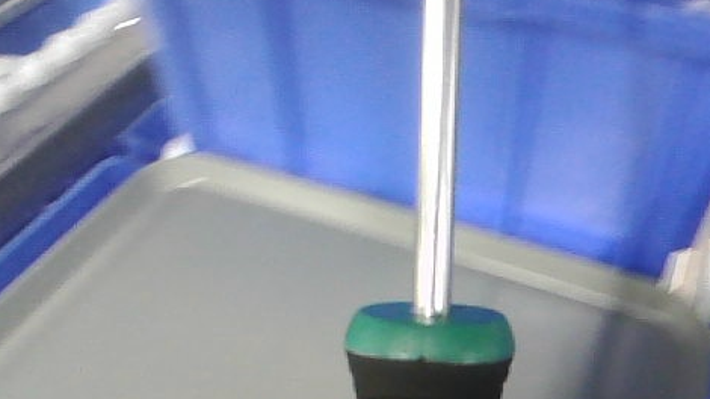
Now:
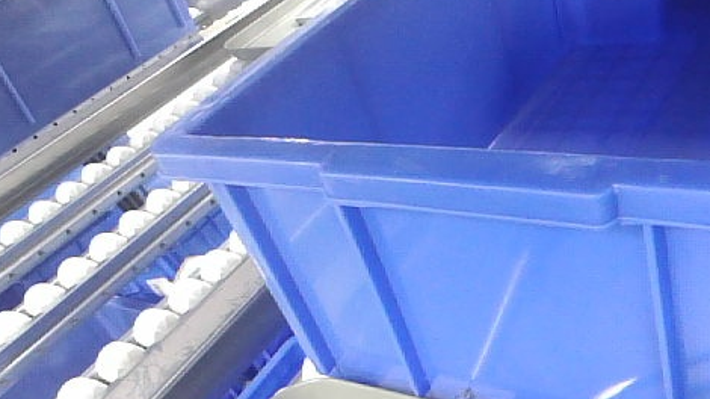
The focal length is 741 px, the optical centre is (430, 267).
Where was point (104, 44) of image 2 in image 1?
out of view
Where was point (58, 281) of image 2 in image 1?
out of view
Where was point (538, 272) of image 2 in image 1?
hidden
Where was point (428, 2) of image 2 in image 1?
out of view
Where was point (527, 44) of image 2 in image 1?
out of view
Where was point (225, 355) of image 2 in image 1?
[84, 121]
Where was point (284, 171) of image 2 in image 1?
out of view
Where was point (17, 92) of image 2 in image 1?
out of view
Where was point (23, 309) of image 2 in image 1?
out of view
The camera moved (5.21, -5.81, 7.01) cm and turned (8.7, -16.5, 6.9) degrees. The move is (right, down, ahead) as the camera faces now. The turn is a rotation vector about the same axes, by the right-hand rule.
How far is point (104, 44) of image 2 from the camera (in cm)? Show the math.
Same point in image 1: out of view, so can't triangulate
Depth by eye ≈ 92.2 cm
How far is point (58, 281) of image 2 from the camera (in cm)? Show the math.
Same point in image 1: out of view, so can't triangulate
Depth by eye ≈ 64.9 cm
